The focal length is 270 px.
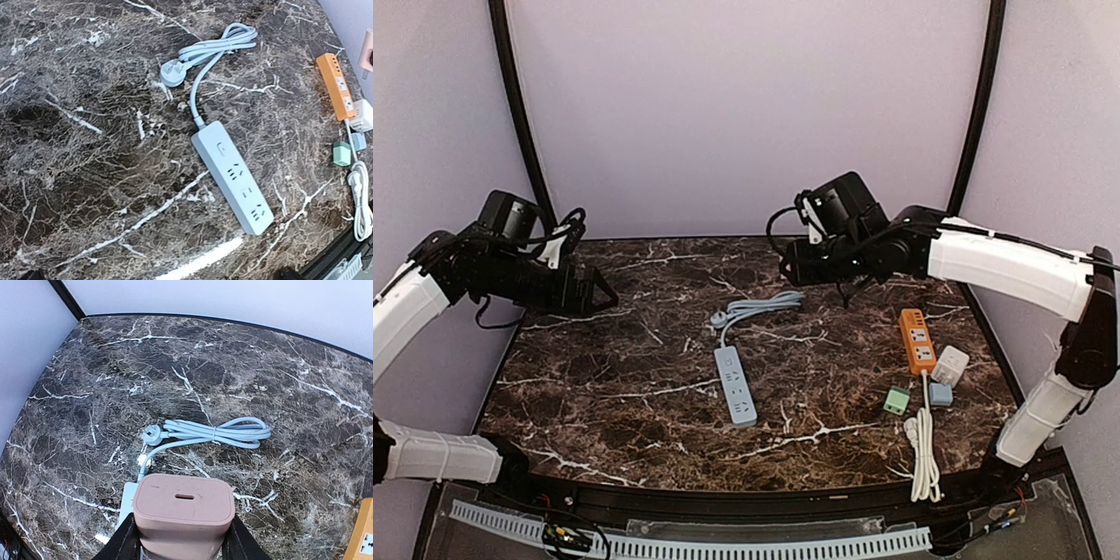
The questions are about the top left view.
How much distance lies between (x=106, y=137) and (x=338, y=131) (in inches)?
19.91

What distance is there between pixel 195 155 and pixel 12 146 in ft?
0.795

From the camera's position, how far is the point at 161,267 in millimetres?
321

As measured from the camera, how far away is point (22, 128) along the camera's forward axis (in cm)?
28.5

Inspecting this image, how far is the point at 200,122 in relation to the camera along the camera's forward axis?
37.6cm

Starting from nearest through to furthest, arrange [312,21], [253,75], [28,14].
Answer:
[28,14], [253,75], [312,21]

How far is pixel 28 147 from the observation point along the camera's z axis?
11.15 inches

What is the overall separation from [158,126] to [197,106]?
0.071m

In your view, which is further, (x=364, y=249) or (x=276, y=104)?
(x=364, y=249)

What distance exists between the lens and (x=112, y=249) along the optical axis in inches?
11.82

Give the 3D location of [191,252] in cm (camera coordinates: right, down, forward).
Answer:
(0.9, 15.1, 34.3)

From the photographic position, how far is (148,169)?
1.133 feet

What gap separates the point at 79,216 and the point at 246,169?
0.762ft

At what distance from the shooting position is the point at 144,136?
0.353 metres

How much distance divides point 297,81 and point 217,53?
0.702 ft

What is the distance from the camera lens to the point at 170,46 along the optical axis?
407 mm

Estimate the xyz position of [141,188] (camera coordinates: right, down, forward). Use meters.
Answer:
(-0.056, 0.061, 0.335)

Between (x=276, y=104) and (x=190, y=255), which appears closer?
(x=190, y=255)

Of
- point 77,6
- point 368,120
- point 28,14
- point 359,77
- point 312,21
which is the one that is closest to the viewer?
point 28,14

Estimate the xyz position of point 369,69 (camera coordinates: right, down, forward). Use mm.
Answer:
(206, -78, 249)

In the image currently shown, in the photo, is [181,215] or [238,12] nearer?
[181,215]

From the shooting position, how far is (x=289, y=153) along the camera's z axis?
18.32 inches

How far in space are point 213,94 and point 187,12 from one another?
15.9cm
